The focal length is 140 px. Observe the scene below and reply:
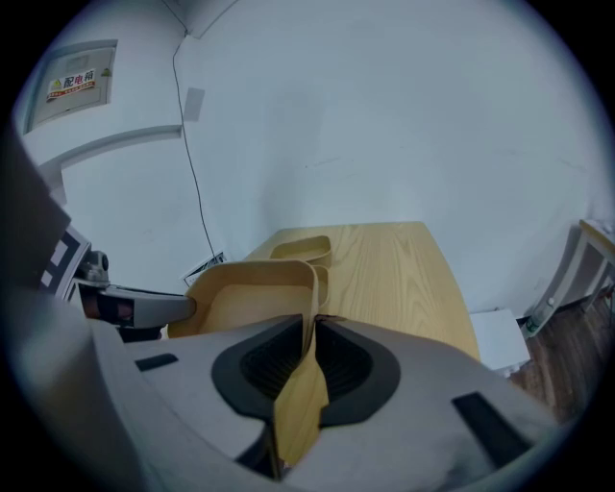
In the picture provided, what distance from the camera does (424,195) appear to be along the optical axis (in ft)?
1.259

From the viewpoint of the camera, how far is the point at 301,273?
155 millimetres

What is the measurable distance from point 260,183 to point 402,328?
2.285 feet

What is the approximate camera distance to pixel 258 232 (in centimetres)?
77.7

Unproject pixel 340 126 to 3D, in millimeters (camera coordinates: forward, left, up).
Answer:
(390, -104, 381)

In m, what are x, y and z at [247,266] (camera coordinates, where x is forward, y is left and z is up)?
(0.167, 0.074, -0.028)

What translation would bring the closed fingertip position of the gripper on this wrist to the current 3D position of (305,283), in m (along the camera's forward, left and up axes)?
(0.050, -0.003, 0.008)

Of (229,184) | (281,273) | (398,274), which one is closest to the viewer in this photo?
(281,273)

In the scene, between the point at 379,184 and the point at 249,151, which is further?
the point at 249,151

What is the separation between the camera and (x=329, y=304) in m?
0.253

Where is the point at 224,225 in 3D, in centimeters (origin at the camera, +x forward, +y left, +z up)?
(88.2, 55.9, 12.2)

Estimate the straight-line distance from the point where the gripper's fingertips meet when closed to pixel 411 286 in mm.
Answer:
236

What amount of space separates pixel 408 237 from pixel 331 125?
1.417 feet

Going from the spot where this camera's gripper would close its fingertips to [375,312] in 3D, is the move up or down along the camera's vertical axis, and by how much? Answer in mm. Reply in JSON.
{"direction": "down", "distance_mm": 60}

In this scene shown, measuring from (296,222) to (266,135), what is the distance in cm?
39.3

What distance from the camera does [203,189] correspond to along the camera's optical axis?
732mm

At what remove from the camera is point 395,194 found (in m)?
0.426

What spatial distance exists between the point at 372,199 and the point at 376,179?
0.229 ft

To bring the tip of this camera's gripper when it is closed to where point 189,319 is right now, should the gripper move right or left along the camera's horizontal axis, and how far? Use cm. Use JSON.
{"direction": "left", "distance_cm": 14.7}

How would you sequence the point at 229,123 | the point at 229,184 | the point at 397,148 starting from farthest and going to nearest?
the point at 229,184 → the point at 229,123 → the point at 397,148

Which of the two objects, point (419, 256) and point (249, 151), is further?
point (249, 151)

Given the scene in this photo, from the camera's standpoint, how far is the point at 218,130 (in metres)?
0.558

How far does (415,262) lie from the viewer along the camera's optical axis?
278 millimetres

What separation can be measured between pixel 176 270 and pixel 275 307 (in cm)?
82.3

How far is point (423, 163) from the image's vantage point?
34.2 cm

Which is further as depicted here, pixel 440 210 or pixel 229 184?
pixel 229 184

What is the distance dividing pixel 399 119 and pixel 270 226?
0.680 metres
